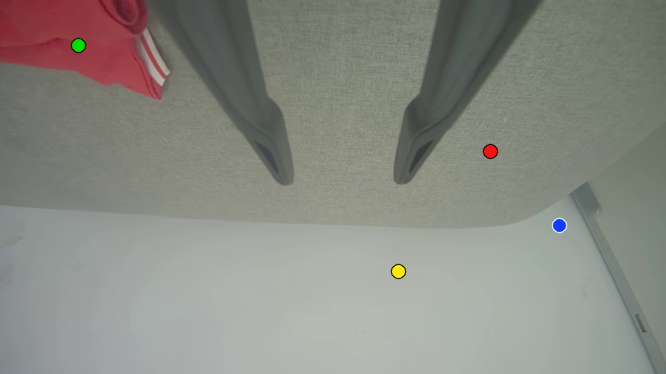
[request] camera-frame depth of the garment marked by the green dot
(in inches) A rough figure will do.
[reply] 7 inches
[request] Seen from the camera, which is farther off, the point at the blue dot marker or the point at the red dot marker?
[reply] the point at the blue dot marker
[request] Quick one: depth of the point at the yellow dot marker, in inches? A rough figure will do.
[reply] 23 inches
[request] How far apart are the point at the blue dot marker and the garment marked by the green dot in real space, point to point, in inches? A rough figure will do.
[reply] 39 inches
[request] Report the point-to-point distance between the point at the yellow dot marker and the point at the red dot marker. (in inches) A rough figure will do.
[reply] 15 inches
